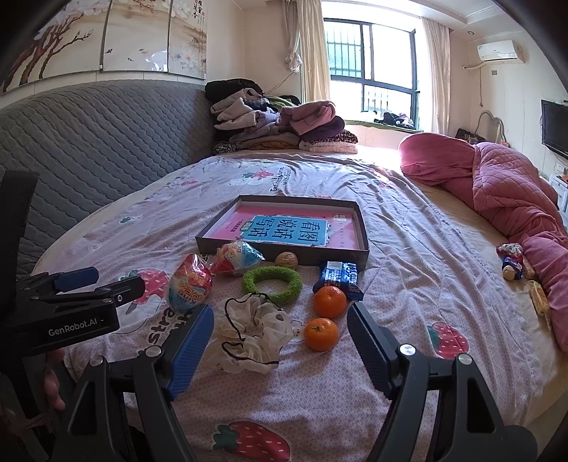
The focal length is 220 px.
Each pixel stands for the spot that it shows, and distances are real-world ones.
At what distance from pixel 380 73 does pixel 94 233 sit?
13.008ft

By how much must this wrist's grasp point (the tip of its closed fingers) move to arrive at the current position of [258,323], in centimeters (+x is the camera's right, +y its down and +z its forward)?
(-2.6, 4.3, 9.4)

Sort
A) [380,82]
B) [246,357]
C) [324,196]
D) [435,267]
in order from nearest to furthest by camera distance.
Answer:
1. [246,357]
2. [435,267]
3. [324,196]
4. [380,82]

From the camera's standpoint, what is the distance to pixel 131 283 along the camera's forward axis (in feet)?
0.481

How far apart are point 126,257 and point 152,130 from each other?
0.830 m

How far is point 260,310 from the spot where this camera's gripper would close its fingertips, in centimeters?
11.2

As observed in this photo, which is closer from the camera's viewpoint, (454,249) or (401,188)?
(454,249)

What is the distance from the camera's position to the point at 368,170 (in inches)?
32.40

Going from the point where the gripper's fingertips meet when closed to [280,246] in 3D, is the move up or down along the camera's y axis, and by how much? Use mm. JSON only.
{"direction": "up", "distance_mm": 40}

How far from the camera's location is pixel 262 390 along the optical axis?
0.577 feet

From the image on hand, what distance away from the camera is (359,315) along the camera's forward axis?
99 millimetres

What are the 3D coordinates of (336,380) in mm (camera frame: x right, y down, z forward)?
(55, 132, 185)

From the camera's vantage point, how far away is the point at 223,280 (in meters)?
0.311

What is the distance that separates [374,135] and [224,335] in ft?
10.090

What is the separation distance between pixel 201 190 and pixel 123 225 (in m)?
0.287

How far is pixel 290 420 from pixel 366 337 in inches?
5.23

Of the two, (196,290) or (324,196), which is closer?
(196,290)

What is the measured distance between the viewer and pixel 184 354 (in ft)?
0.245

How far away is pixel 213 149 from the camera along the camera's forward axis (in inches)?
53.98

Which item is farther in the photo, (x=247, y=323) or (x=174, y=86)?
(x=174, y=86)

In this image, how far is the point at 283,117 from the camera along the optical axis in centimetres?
127.8

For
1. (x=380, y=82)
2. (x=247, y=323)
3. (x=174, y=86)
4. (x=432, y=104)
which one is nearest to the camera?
(x=247, y=323)

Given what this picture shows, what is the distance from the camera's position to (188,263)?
0.263m

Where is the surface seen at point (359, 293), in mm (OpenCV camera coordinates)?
(102, 59, 270)

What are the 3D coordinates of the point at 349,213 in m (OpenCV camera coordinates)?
(0.162, -0.085, 0.503)

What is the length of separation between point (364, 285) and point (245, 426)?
241 mm

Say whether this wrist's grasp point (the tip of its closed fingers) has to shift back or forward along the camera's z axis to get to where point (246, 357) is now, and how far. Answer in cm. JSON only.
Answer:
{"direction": "forward", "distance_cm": 4.1}
